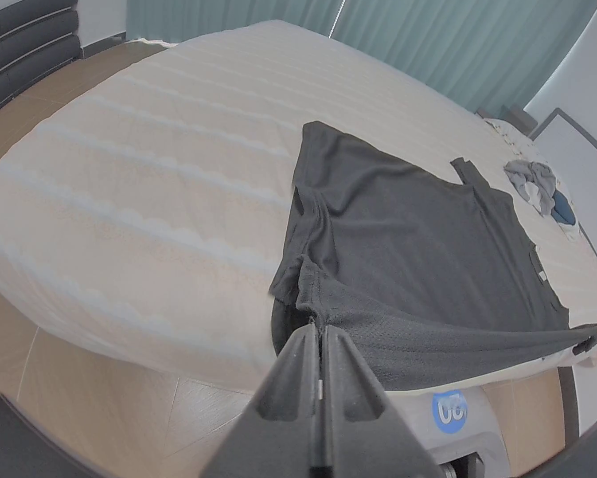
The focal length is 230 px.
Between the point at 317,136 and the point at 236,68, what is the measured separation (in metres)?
0.290

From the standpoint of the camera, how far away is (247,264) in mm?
197

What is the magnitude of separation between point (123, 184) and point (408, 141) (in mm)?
516

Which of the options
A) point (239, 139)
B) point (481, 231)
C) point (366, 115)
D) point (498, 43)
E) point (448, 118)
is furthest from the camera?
point (498, 43)

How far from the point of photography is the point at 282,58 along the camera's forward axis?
1.721ft

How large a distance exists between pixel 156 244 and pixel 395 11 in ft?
5.684

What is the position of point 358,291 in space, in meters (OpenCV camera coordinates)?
(0.055, 0.049, 0.209)

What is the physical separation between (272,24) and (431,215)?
1119mm

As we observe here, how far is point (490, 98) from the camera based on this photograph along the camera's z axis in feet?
4.065

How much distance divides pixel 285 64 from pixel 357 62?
0.482 metres

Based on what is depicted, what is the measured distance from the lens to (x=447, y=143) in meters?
0.535

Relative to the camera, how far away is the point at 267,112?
13.31 inches

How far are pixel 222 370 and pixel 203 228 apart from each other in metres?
0.119

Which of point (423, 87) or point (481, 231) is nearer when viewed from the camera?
point (481, 231)

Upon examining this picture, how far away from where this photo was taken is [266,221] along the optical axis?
0.743 ft

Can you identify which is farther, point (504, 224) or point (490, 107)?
point (490, 107)

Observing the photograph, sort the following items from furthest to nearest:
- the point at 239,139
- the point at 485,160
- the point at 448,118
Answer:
the point at 448,118 > the point at 485,160 > the point at 239,139

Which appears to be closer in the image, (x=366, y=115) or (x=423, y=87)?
(x=366, y=115)

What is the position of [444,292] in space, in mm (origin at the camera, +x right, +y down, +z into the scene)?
(173, 68, 242)

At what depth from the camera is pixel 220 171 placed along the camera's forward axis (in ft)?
0.796

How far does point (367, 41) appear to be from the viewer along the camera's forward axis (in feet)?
3.665

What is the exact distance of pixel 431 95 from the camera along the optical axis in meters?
0.875

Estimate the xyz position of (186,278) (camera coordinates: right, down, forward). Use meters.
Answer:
(-0.088, 0.032, 0.174)
